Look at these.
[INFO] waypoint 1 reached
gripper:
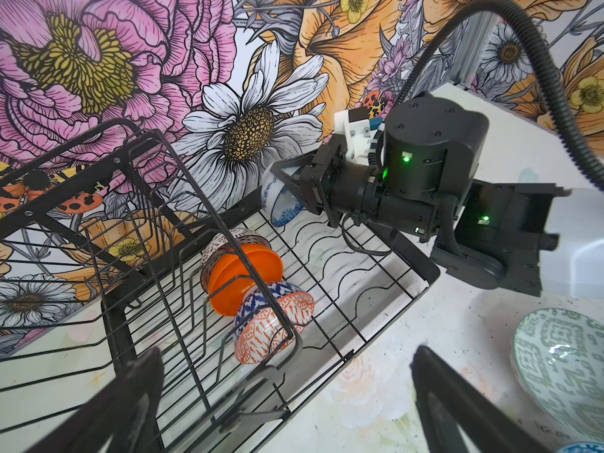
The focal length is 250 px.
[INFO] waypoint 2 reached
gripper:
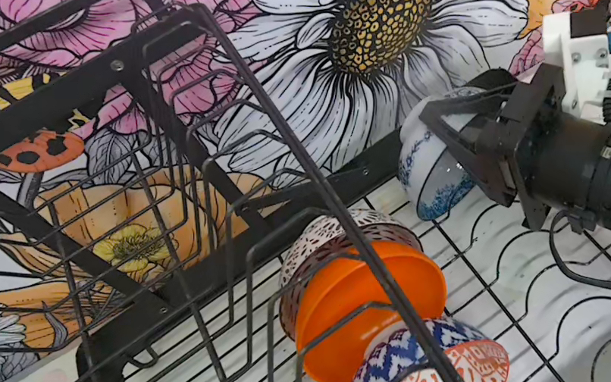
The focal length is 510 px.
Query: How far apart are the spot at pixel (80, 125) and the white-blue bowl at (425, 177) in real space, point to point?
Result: About 25cm
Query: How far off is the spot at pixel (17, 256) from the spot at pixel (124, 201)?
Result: About 9cm
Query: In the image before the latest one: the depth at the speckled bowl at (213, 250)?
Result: About 34cm
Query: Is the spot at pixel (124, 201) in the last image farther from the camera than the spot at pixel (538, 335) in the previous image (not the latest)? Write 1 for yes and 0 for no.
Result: 1
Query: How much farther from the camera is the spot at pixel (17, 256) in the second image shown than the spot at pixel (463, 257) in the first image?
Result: 26cm
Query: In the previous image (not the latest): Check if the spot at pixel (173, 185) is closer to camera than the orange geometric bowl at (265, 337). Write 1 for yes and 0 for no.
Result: 0
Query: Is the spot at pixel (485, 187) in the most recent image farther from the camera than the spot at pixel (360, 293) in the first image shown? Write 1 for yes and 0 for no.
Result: 0
